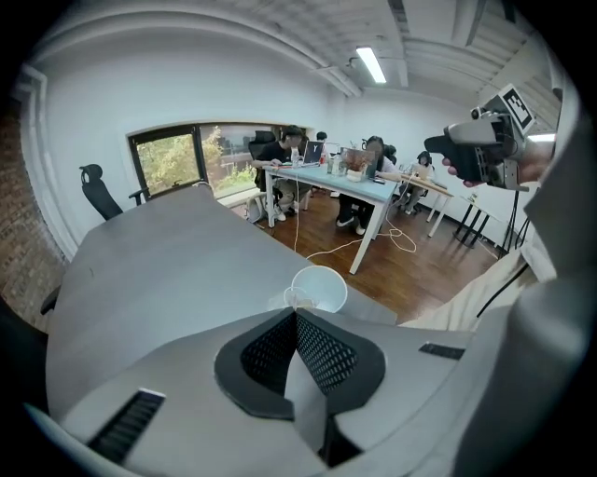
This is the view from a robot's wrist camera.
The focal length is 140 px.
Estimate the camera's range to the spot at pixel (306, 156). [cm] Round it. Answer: about 128 cm
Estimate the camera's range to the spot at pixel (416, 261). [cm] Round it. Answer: about 130 cm
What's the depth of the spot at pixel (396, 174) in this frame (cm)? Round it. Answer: about 114 cm
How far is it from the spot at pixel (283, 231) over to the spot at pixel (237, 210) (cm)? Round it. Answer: about 91 cm
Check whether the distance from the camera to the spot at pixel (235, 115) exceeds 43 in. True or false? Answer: true
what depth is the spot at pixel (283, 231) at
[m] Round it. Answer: about 1.68 m
